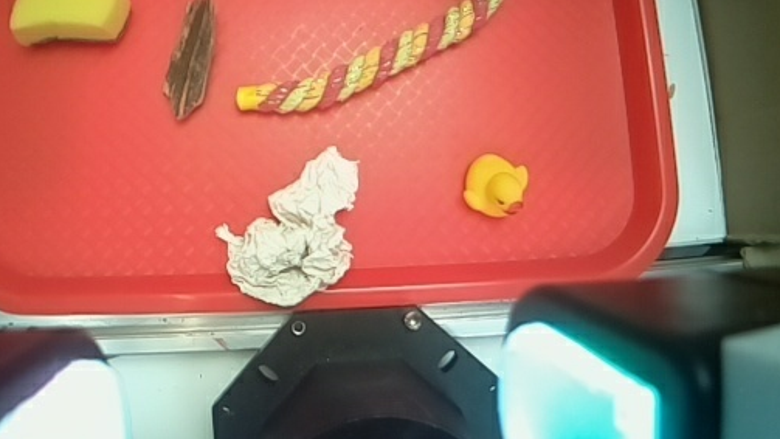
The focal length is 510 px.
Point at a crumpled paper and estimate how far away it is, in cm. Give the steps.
Location: (292, 235)
Opposite edges: (236, 285), (356, 197)
Apparent size = √((356 - 236)² + (285 - 197)²) = 149 px
True size ≈ 8.0 cm
Distance from the camera = focal length · true size / apparent size = 510 · 8.0 / 149 = 27.4 cm
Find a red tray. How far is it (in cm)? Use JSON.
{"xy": [127, 241], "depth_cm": 29.0}
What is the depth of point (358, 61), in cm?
28.3
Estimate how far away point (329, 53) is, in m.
0.30
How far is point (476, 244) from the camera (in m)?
0.29
